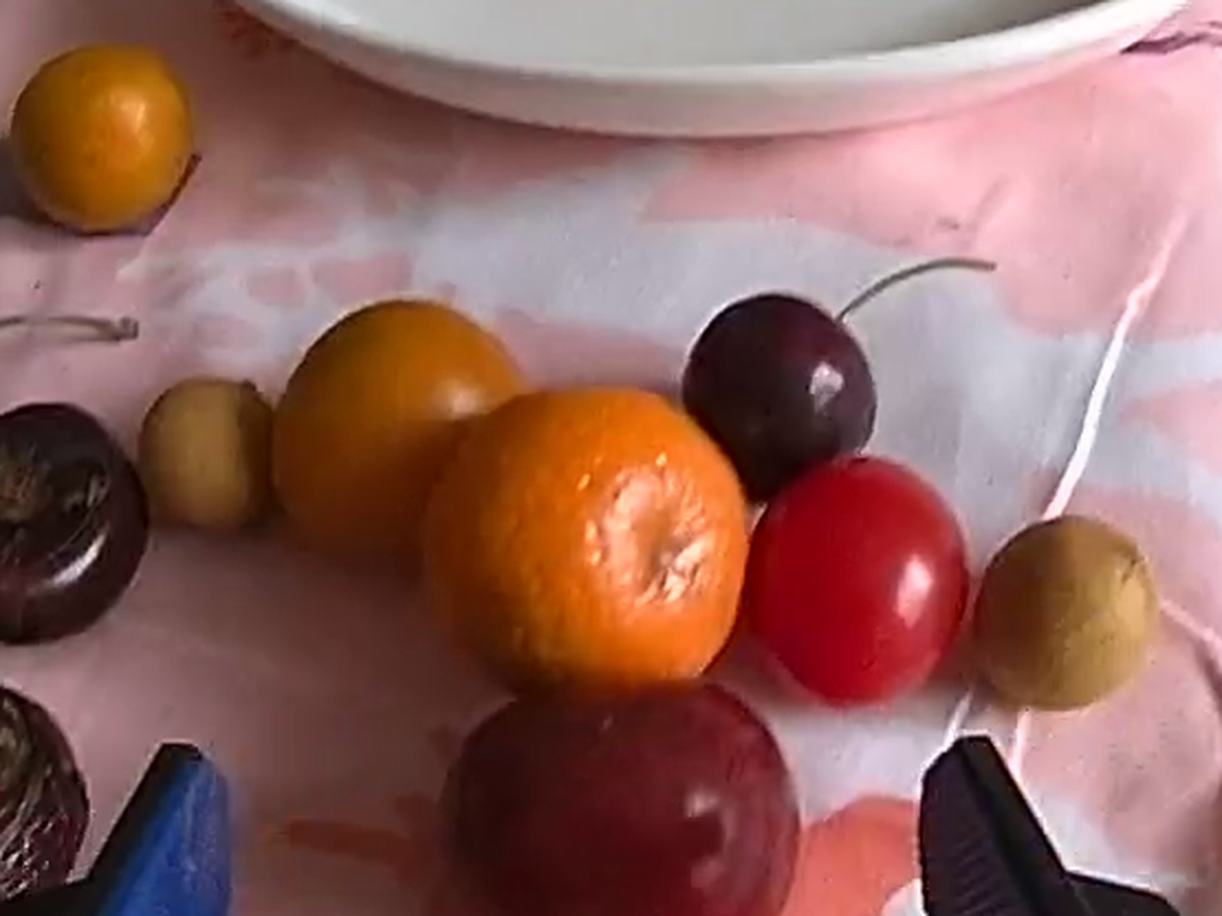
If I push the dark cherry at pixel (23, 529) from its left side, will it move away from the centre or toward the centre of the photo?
Toward the centre.
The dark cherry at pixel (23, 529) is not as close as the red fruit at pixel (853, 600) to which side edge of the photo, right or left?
Right.
